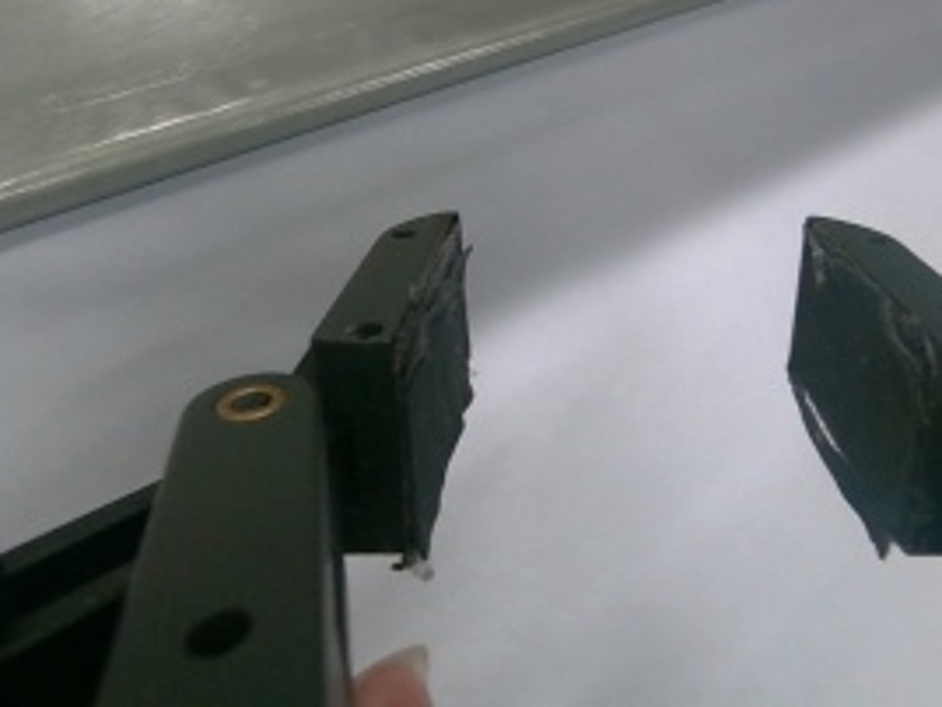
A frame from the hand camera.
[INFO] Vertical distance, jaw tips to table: 5.2 centimetres.
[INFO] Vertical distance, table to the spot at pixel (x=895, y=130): 0.0 centimetres.
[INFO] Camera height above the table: 13.7 centimetres.
